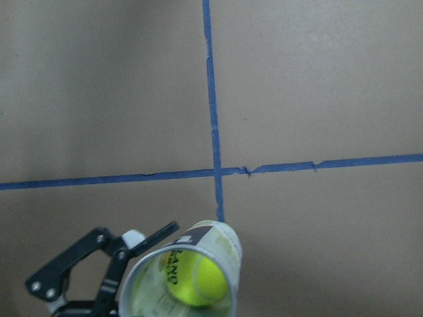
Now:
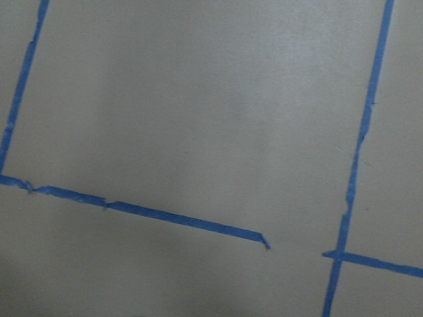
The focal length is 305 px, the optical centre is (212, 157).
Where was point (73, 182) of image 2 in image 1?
[282, 156]
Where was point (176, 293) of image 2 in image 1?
[403, 222]
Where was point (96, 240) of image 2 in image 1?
[317, 197]
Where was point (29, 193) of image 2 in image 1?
[249, 175]
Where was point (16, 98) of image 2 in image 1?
[211, 105]
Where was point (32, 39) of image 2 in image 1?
[207, 56]
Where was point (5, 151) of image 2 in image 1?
[218, 149]
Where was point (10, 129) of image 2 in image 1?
[216, 130]
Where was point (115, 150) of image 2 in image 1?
[307, 120]
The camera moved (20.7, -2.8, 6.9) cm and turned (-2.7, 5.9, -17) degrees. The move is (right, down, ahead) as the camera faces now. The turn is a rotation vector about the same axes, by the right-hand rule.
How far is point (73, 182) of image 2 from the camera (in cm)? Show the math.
Match in image 1: (282, 156)
Lens distortion: small
Corrected for the turn = (282, 156) rotated by (2.7, -5.9, 17) degrees = (249, 158)
Shift in x = 249 − 73 = 176 px
Pixels from centre = 249 − 212 = 37 px
Depth = (focal length × move right − pixels from centre × move ahead) / shift = (305 × 20.7 − 37 × 6.9) / 176 = (6313.5 − 255.3) / 176 = 6058.2 / 176 = 34.4 cm
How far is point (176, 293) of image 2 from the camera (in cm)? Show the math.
Match in image 1: (403, 222)
Lens distortion: small
Corrected for the turn = (403, 222) rotated by (2.7, -5.9, 17) degrees = (337, 249)
Shift in x = 337 − 176 = 161 px
Pixels from centre = 337 − 212 = 125 px
Depth = (focal length × move right − pixels from centre × move ahead) / shift = (305 × 20.7 − 125 × 6.9) / 161 = (6313.5 − 862.5) / 161 = 5451 / 161 = 33.9 cm
